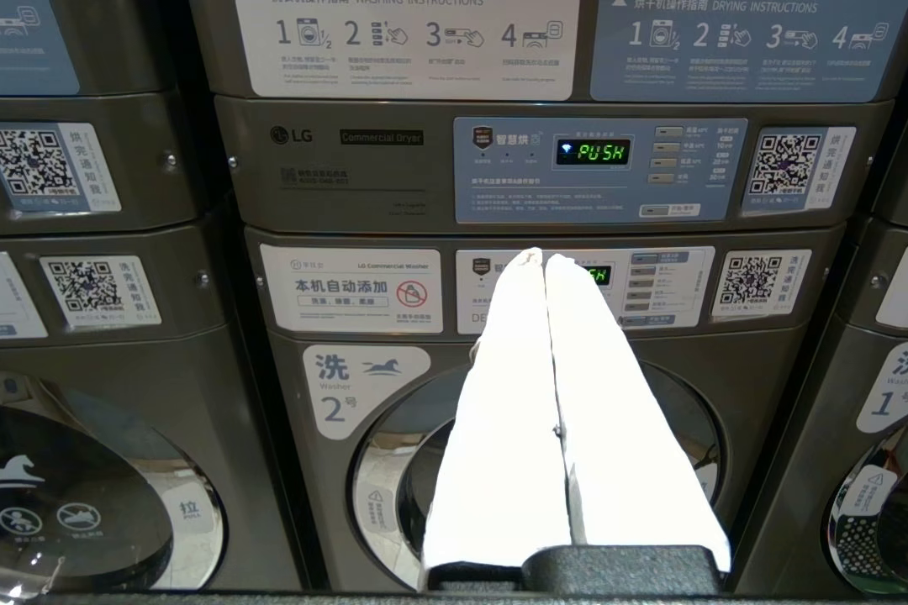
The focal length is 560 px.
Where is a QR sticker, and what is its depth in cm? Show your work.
Pixel: (102, 291)
Edge pixels: (54, 292), (150, 290)
Apparent size = √((150 − 54)² + (292 − 290)²) = 96 px
Actual size ≈ 9.9 cm
Distance from the camera = focal length × actual size ÷ apparent size = 560 × 9.9 ÷ 96 = 57.8 cm
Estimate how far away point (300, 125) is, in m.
0.50
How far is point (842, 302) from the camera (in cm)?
68.3
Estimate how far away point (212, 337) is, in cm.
64.9
